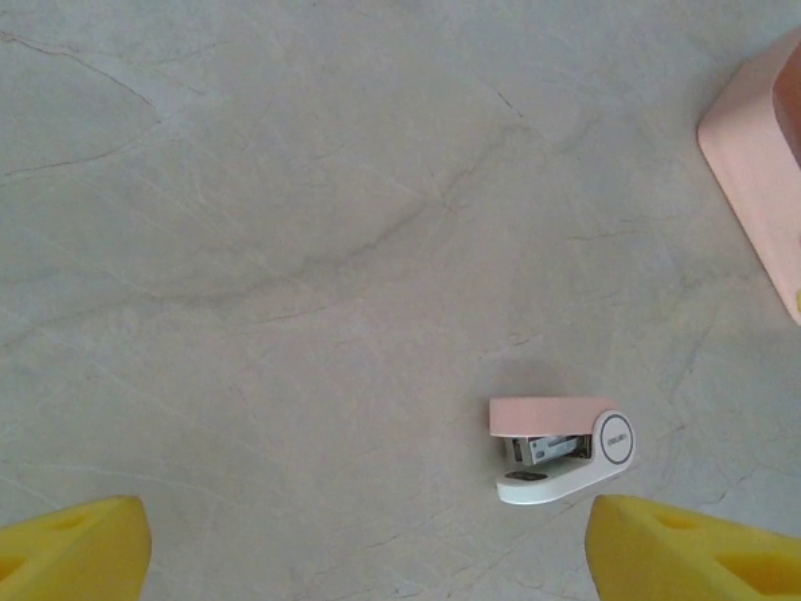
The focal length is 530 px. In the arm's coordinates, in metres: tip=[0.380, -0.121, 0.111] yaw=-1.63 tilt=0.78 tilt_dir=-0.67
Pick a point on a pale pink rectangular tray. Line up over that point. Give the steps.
Pale pink rectangular tray: at (751, 127)
Where the gripper would land: (227, 473)
Gap right in the picture ≈ 0.292 m
Gap up in the picture ≈ 0.181 m
Picture right, in the arm's axes = (cos(yaw), sin(yaw)) = (cos(-1.63), sin(-1.63)) = (-0.059, -0.998)
Picture up, in the arm's axes = (-sin(yaw), cos(yaw)) = (0.998, -0.059)
Move = gap right · picture right + gap up · picture up = 0.292 · (-0.059, -0.998) + 0.181 · (0.998, -0.059) = (0.163, -0.302) m
Target = tip + move = (0.380, -0.121) + (0.163, -0.302) = (0.543, -0.423) m
Distance to move = √(0.163² + (-0.302)²) = 0.343 m
Lined up already (within 0.02 m)? 0.343 ≥ 0.02, so no
